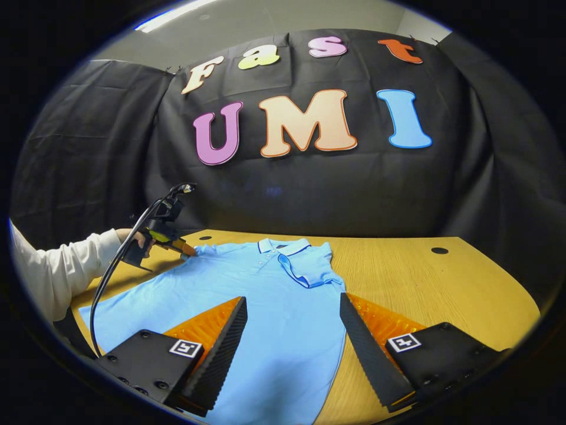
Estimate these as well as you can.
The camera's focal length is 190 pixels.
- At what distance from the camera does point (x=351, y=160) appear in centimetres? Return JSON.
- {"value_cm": 60.6}
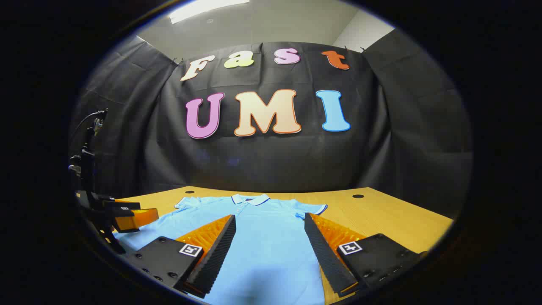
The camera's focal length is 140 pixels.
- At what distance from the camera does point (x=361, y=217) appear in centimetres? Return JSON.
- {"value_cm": 32.0}
